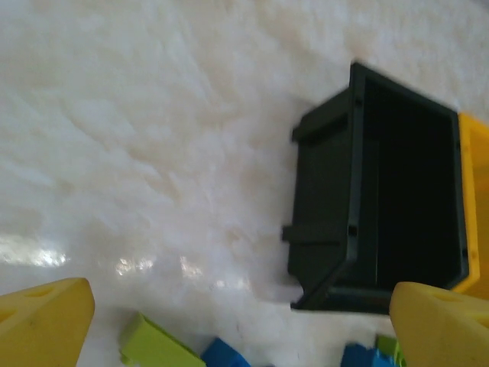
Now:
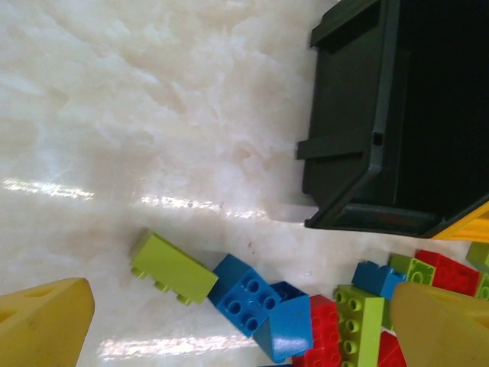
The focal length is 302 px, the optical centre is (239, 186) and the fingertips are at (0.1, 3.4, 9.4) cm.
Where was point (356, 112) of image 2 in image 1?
[333, 204]
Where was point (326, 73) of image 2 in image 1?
[307, 165]
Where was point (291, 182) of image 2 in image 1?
[277, 263]
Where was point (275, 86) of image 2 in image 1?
[262, 175]
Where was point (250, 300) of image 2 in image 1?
out of view
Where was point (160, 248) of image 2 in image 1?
[150, 333]
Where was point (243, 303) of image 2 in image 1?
out of view
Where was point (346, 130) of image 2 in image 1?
[325, 219]
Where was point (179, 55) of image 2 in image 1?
[177, 149]
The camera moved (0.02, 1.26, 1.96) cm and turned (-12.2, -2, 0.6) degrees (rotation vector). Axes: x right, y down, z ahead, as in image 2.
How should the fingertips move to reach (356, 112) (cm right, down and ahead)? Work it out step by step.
In image 1: (333, 204)
Lens distortion: small
Without the rotation = (333, 204) rotated by (12.2, 2, -0.6) degrees = (346, 138)
Shift in y = 138 - 112 = 26 px
Pixels from centre = 138 - 186 = -48 px
Depth = (focal length * move down - pixels from centre * move ahead) / shift = (302 * 1.26 - (-48) * 1.96) / 26 = (380.52 - (-94.08)) / 26 = 474.6 / 26 = 18.3 cm
Right of the camera = (x - centre x) * depth / focal length = (356 - 239) * 18.3 / 302 = 7.1 cm
Down from the camera = (y - centre y) * depth / focal length = (112 - 186) * 18.3 / 302 = -4.5 cm
Offset = (right, down, depth) - fingertips = (7.1, -4.5, 18.3) - (0.1, 3.4, 9.4) = (7.0, -7.9, 8.9) cm
Would the fingertips close on that exact spot? no
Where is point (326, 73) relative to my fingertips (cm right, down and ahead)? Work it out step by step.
In image 1: (307, 165)
Lens distortion: small
Without the rotation = (307, 165) rotated by (12.2, 2, -0.6) degrees = (321, 97)
Shift in y = 97 - 73 = 24 px
Pixels from centre = 97 - 186 = -89 px
Depth = (focal length * move down - pixels from centre * move ahead) / shift = (302 * 1.26 - (-89) * 1.96) / 24 = (380.52 - (-174.44)) / 24 = 554.96 / 24 = 23.1 cm
Right of the camera = (x - centre x) * depth / focal length = (326 - 239) * 23.1 / 302 = 6.7 cm
Down from the camera = (y - centre y) * depth / focal length = (73 - 186) * 23.1 / 302 = -8.6 cm
Offset = (right, down, depth) - fingertips = (6.7, -8.6, 23.1) - (0.1, 3.4, 9.4) = (6.6, -12.0, 13.7) cm
Would the fingertips close on that exact spot? no
